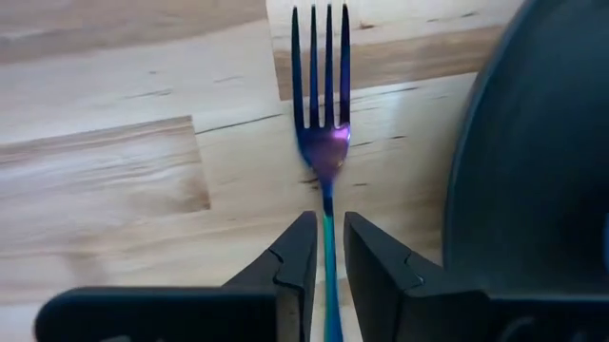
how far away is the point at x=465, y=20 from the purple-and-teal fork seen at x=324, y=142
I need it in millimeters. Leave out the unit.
82
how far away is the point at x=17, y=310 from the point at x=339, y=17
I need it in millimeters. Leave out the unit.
212
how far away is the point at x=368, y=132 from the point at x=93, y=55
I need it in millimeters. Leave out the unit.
126
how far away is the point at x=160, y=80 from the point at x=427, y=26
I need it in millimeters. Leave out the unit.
120
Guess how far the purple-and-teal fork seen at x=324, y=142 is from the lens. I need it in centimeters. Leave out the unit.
13.8
